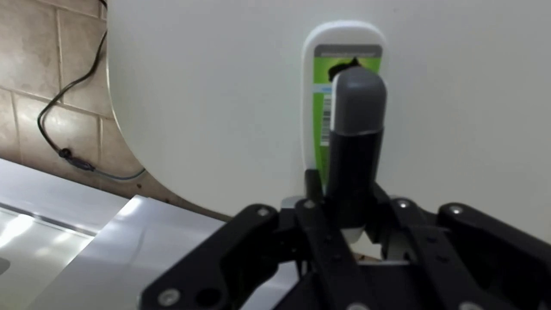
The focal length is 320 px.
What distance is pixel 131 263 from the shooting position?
0.869 meters

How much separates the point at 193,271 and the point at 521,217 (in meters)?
0.210

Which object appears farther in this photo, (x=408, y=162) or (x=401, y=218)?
(x=408, y=162)

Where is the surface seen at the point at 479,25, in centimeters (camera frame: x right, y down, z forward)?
(10.0, -6.5, 15.7)

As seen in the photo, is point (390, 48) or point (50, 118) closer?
point (390, 48)

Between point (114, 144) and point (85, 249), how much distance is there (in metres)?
0.398

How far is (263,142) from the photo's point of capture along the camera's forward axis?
0.204 metres

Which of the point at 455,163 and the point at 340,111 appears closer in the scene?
the point at 340,111

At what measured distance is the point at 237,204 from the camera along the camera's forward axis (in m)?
0.233

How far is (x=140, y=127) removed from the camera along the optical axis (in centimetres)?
21.2

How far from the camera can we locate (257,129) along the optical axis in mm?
201

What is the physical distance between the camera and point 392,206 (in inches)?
5.00

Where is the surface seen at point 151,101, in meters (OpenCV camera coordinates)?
(-0.080, -0.035, 0.202)

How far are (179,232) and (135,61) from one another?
2.941 feet

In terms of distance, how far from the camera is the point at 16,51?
102.9 centimetres

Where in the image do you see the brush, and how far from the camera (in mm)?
(359, 99), 121 mm

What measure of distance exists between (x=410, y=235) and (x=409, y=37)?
111 millimetres

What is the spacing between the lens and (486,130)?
179mm
